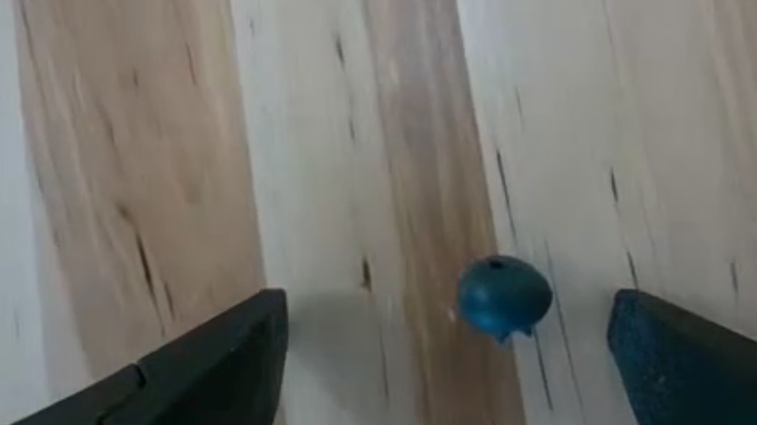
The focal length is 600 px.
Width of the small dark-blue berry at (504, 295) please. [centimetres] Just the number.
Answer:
1.6
